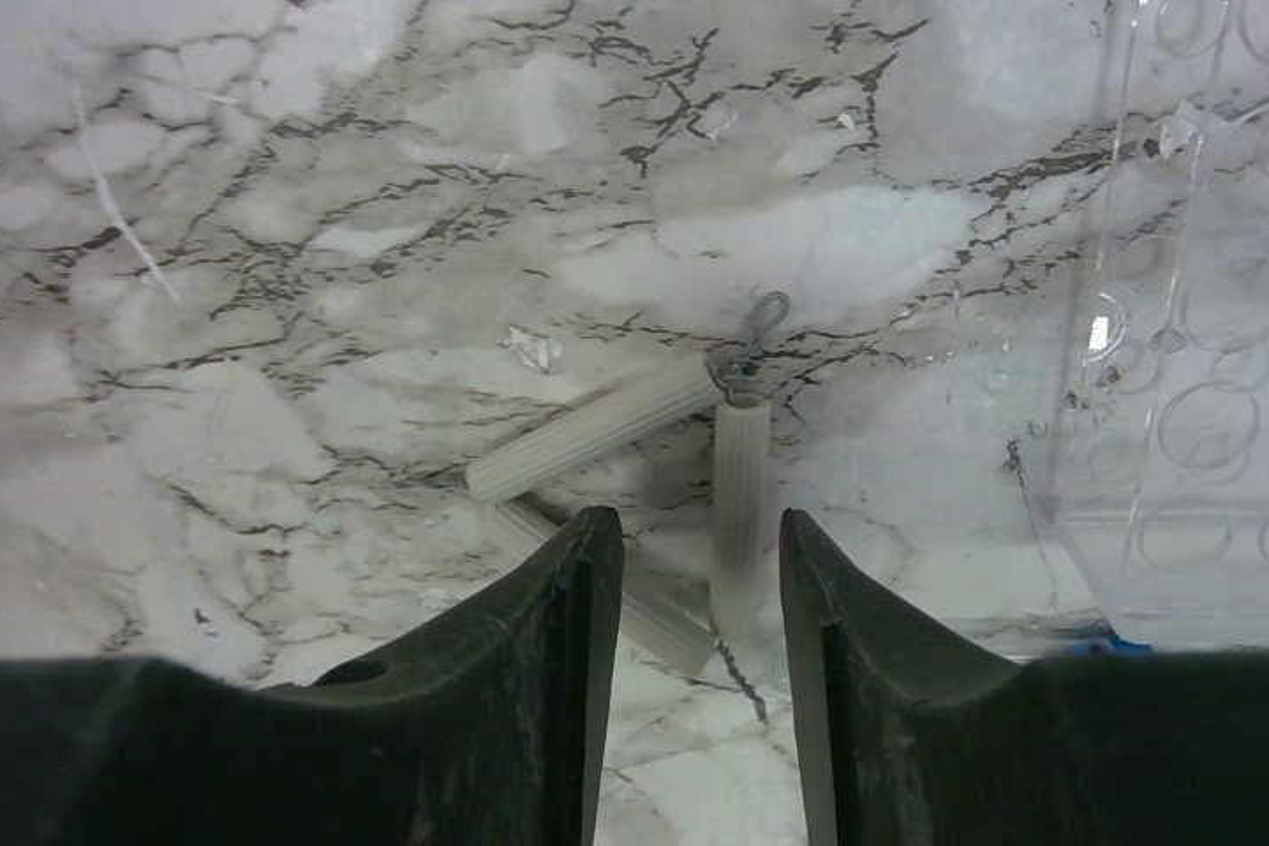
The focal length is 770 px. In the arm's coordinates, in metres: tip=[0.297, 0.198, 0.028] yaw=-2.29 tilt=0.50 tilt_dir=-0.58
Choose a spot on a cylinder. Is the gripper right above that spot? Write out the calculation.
Cylinder: at (672, 392)
Spot straight below the gripper: (704, 499)
Offset right in the picture ≈ -0.006 m
Offset up in the picture ≈ 0.023 m
Picture right, in the arm's axes = (cos(yaw), sin(yaw)) = (cos(-2.29), sin(-2.29)) = (-0.659, -0.752)
Picture up, in the arm's axes = (-sin(yaw), cos(yaw)) = (0.752, -0.659)
Move = offset right × picture right + offset up × picture up = -0.006 × (-0.659, -0.752) + 0.023 × (0.752, -0.659) = (0.021, -0.011) m
New position = tip + move = (0.297, 0.198) + (0.021, -0.011) = (0.318, 0.187) m
Length of the move = √(0.021² + (-0.011)²) = 0.024 m
Lined up (within 0.02 m)? 0.024 ≥ 0.02, so no
